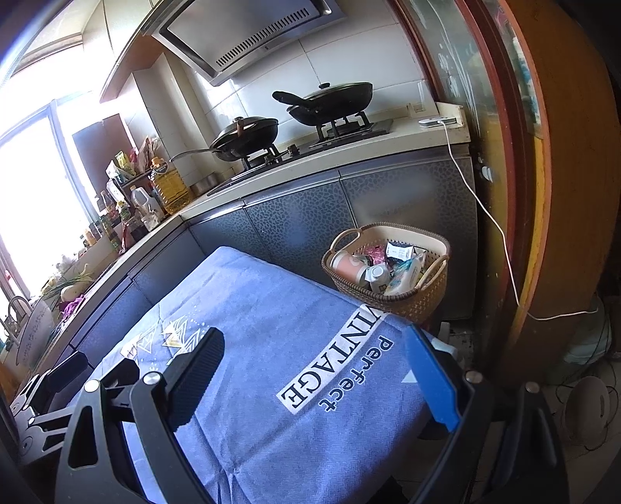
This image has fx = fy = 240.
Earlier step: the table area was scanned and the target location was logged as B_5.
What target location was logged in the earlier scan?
The target location was logged as B_5.
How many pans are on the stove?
There are two pans on the stove.
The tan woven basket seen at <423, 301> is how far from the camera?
~0.438 meters
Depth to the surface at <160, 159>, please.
~1.027 meters
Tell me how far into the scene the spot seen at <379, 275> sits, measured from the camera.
~0.498 meters
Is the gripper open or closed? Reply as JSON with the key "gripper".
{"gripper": "open"}
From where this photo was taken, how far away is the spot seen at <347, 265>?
~0.562 meters
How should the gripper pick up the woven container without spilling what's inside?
Grip it firmly by the handle or rim and lift it slowly, keeping it level.
